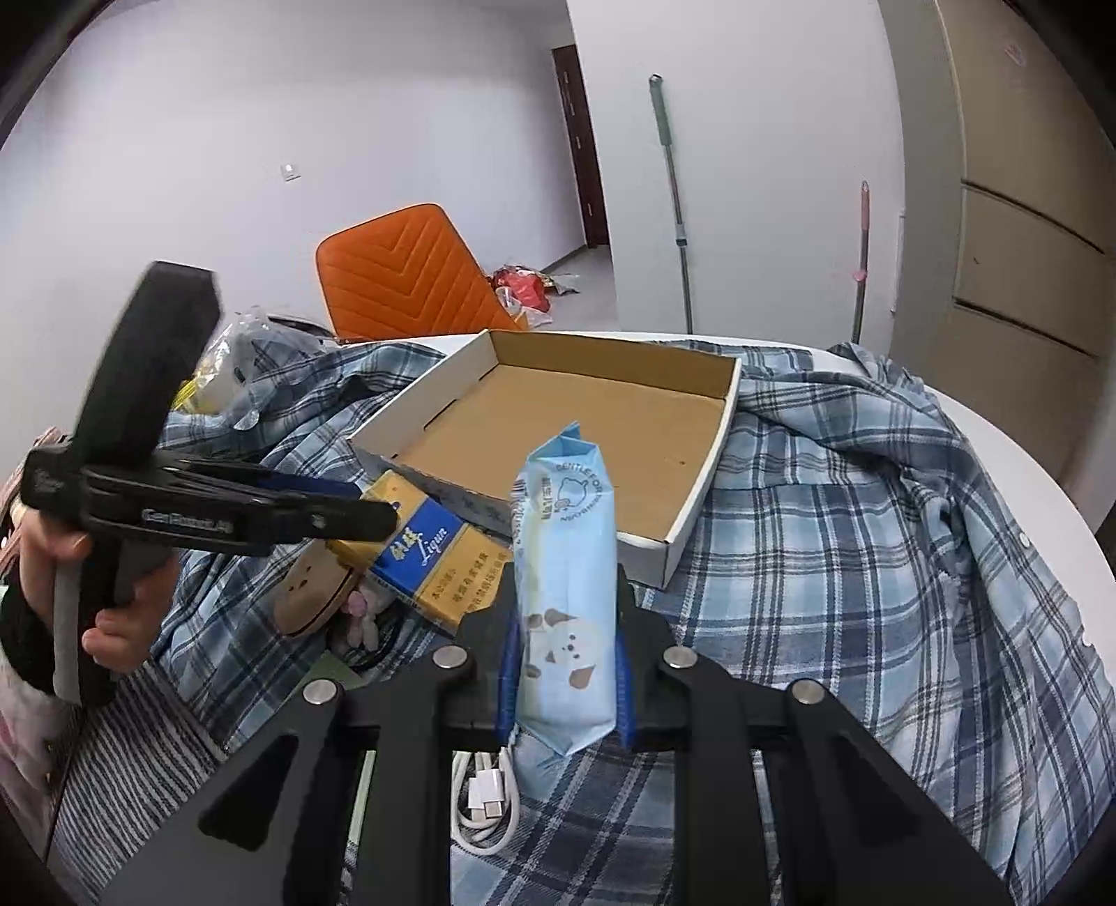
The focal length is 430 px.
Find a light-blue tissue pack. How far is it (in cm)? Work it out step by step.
Position in the image: (563, 511)
Endpoints: (516, 590), (615, 588)
Apparent span = sqrt((615 - 516)^2 + (590 - 588)^2) = 99 px
True span ≈ 2.4 cm
Depth = focal length * true span / apparent span = 430 * 2.4 / 99 = 10.4 cm
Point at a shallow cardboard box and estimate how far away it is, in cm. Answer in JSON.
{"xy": [656, 410], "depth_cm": 32.3}
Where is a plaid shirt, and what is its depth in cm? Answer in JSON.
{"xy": [854, 552], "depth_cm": 19.8}
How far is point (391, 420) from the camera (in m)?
0.32
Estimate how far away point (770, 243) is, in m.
1.05
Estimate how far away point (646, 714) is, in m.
0.07
